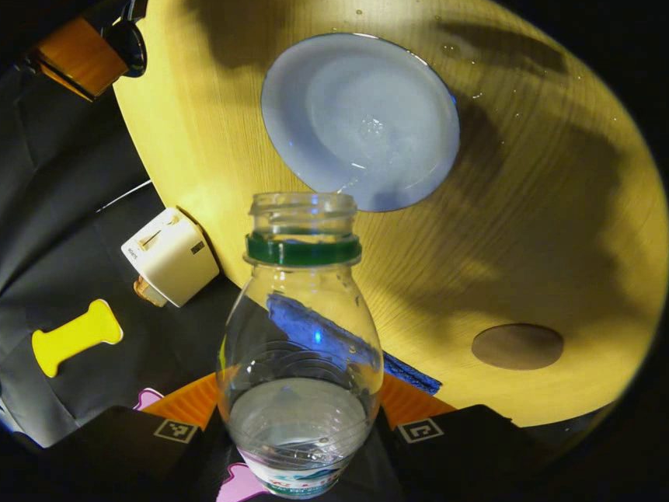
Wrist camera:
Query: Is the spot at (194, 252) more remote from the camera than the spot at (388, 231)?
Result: yes
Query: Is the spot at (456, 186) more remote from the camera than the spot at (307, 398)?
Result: yes
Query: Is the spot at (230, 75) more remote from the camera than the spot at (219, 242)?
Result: no
